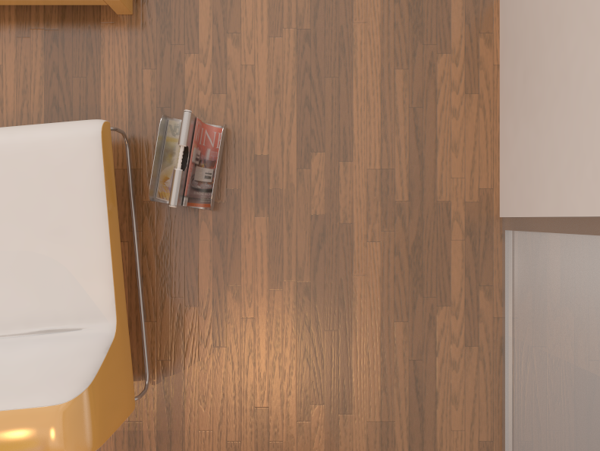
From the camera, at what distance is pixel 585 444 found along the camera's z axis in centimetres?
152

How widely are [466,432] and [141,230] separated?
121 cm

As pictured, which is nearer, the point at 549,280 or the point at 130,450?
the point at 549,280

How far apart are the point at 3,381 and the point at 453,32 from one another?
1623 millimetres

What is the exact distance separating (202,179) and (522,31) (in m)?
1.05

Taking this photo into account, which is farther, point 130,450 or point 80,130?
point 130,450

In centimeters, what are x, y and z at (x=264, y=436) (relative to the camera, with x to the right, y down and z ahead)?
(-11, 67, 214)

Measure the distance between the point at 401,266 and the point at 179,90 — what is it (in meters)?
0.90

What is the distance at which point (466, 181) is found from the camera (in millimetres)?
2124

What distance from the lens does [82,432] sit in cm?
152

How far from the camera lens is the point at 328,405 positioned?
214 centimetres

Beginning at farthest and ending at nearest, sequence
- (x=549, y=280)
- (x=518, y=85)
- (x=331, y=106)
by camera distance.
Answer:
(x=331, y=106) > (x=518, y=85) > (x=549, y=280)

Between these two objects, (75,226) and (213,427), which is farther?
(213,427)

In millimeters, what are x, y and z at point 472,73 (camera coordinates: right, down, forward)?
(546, -482, 2121)

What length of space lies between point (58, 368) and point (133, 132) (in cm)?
82

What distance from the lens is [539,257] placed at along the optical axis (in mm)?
1815

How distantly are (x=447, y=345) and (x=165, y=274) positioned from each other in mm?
920

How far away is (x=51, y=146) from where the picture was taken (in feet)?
5.86

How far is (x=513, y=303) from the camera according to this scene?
2044mm

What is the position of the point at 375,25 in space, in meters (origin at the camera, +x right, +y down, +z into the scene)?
(0.24, -0.63, 2.12)

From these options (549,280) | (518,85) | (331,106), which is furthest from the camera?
(331,106)

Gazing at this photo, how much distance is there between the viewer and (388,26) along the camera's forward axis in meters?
2.12

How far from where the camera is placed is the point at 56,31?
2135 millimetres
